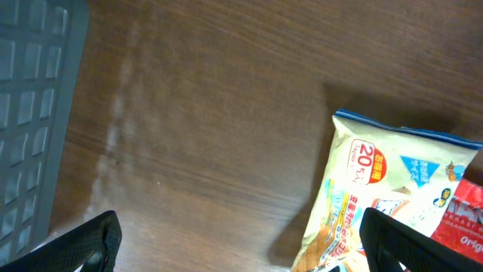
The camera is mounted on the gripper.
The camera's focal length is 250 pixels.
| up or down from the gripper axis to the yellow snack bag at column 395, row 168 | down |
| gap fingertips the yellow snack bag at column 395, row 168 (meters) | 0.180 |
